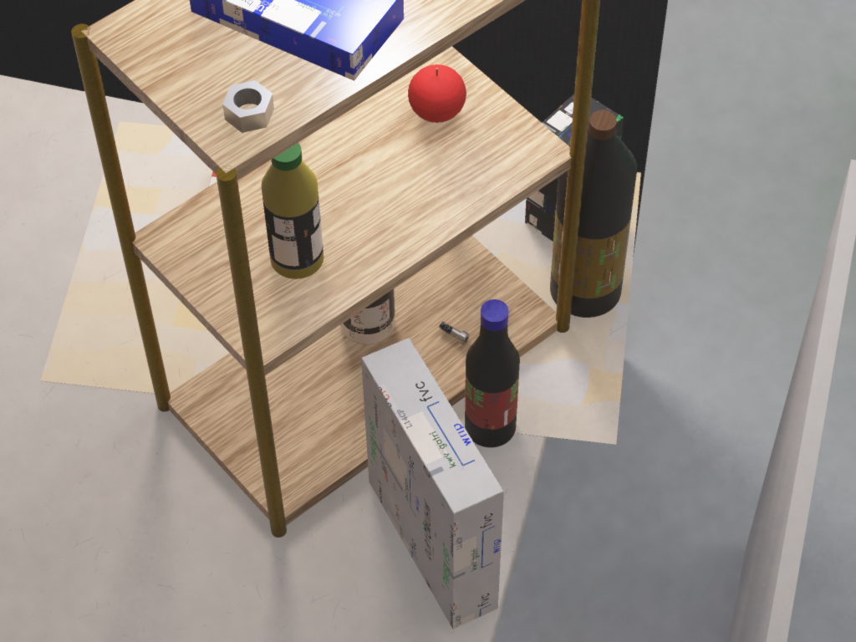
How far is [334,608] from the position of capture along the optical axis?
2.064 m

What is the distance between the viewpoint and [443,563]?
6.447 ft

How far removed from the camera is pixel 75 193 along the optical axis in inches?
94.76

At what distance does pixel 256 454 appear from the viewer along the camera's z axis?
7.079 feet

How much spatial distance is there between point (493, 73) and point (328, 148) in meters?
0.752

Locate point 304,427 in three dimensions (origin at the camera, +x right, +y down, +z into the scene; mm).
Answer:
(-143, 123, 2178)

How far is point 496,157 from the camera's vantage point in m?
2.014

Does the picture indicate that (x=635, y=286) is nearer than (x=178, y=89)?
No

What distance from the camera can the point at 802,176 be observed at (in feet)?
11.389

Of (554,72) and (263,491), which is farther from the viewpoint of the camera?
(554,72)

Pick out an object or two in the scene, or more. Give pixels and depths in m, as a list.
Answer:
- nut (247,97): 1.647 m
- box (432,482): 1.871 m

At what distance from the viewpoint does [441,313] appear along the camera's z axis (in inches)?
89.39

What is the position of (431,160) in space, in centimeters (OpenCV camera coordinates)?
(0.4, -17.2, 201.3)

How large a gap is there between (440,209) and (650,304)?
138.7cm

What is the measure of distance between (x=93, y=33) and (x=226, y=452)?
0.617 m

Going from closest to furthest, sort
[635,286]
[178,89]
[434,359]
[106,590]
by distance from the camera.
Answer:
1. [178,89]
2. [106,590]
3. [434,359]
4. [635,286]

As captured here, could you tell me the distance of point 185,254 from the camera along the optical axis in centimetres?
194.2

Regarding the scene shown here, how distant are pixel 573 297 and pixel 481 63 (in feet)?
1.899
